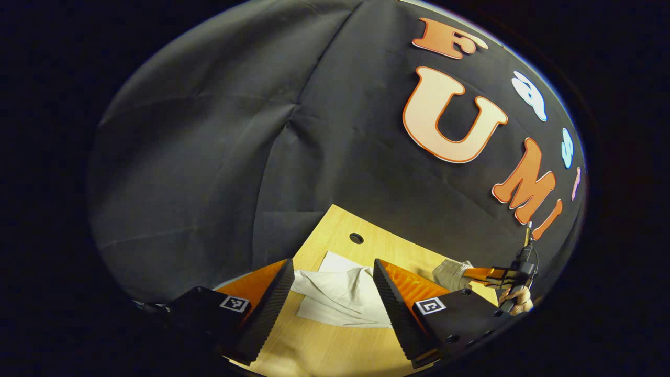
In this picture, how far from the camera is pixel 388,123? ~45.3cm
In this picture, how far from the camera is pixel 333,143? ~51.6cm
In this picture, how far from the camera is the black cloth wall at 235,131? ~34.8cm
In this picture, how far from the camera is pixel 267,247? ~65.1cm
